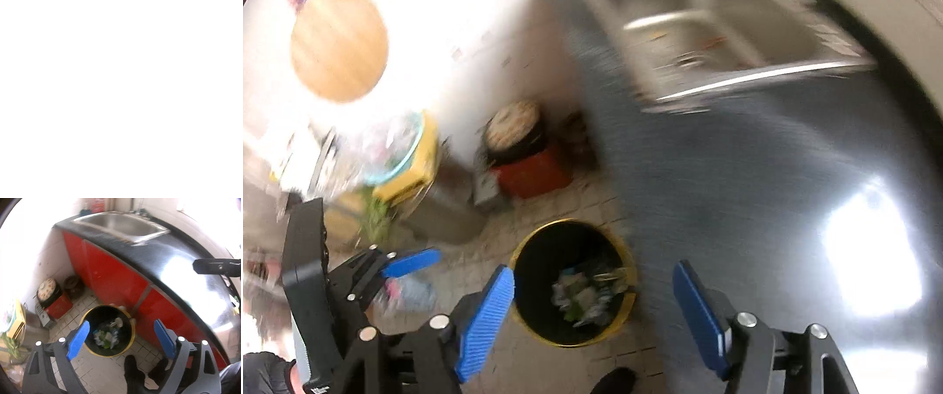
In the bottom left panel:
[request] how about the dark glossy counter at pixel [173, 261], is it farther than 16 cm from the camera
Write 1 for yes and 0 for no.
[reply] 1
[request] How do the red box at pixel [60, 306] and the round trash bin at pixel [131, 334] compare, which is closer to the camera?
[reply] The round trash bin
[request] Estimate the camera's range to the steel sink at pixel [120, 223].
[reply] 52 cm
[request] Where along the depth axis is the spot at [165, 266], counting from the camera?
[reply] 22 cm
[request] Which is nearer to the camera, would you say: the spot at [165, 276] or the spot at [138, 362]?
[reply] The spot at [165, 276]
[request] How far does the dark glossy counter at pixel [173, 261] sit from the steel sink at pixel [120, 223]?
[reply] 53 cm
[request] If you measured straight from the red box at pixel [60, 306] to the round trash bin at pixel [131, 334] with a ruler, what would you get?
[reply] 71 cm
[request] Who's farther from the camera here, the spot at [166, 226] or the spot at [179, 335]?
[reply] The spot at [166, 226]
